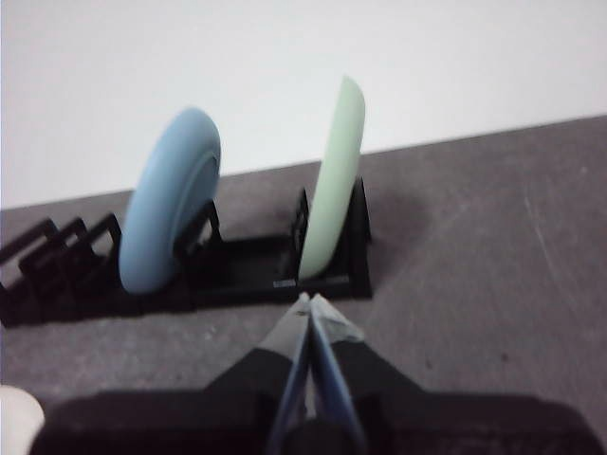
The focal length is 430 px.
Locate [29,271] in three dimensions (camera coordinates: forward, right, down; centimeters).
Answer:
(45.1, -29.5, 4.8)

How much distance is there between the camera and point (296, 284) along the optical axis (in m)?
0.406

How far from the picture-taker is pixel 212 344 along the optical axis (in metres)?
0.379

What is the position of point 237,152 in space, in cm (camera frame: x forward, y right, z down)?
(80.1, -13.8, -13.9)

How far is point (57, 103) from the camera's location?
0.778 metres

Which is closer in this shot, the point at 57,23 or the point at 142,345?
the point at 142,345

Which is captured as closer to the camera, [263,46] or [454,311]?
[454,311]

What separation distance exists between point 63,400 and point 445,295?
333mm

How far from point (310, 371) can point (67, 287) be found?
1.358 feet

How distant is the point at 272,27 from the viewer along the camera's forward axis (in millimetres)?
700

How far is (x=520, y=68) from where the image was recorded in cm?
70.5

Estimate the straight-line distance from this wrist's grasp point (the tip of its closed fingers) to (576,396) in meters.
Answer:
0.228

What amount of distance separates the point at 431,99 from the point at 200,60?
15.71 inches

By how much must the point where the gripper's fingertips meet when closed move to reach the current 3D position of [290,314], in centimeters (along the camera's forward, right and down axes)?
(-1.7, -0.5, -0.2)

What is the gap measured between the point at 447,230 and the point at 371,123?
344mm

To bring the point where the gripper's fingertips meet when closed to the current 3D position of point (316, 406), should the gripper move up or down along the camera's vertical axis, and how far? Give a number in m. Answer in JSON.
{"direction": "down", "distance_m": 0.022}

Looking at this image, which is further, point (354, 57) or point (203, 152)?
point (354, 57)

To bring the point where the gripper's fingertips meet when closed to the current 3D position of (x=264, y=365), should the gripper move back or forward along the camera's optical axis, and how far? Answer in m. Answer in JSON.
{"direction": "back", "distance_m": 0.045}

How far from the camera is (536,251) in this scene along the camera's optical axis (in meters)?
0.411

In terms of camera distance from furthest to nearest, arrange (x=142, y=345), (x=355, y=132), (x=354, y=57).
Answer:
1. (x=354, y=57)
2. (x=142, y=345)
3. (x=355, y=132)

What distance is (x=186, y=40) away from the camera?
717mm

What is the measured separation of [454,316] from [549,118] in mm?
546

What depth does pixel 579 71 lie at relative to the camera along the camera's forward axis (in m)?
0.700

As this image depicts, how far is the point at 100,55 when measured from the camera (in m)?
0.737

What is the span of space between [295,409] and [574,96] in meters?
0.807

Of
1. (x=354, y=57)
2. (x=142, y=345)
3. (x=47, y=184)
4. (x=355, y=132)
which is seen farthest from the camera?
(x=47, y=184)

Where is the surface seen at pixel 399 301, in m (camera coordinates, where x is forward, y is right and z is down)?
(0.384, 0.080, 0.068)
